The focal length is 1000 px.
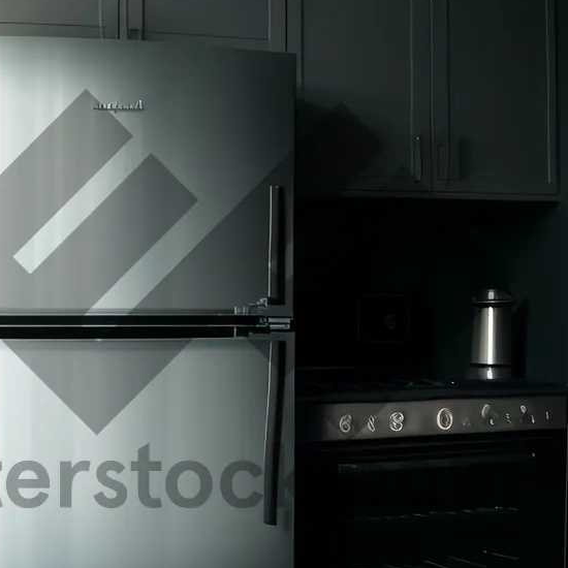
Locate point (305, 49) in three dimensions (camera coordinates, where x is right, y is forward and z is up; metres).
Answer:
(0.06, 2.86, 0.67)

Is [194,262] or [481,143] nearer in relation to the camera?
[194,262]

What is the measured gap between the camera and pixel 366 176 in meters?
2.92

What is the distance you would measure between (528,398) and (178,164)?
1278mm

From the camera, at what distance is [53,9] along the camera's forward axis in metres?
2.63

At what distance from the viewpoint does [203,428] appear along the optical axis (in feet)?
7.42

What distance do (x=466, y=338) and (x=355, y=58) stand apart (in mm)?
1035

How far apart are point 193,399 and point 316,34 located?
1188 millimetres

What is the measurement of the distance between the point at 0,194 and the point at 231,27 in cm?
95

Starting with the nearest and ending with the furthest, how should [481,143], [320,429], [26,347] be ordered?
[26,347] → [320,429] → [481,143]

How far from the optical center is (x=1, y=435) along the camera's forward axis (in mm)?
2127

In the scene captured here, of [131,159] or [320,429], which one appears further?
[320,429]

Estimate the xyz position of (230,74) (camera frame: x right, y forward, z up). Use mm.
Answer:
(-123, 2289, 478)

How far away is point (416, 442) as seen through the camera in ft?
9.04

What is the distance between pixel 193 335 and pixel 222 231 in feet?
0.80

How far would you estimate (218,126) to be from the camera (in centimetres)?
228

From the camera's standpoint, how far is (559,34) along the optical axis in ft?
10.4

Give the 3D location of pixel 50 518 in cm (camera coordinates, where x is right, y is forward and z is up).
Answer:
(-51, 216, -51)

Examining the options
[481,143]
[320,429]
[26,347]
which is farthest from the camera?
[481,143]

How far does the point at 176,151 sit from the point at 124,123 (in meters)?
0.13

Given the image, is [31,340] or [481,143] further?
[481,143]

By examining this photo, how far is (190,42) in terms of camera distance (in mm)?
2769

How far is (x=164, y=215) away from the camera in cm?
222
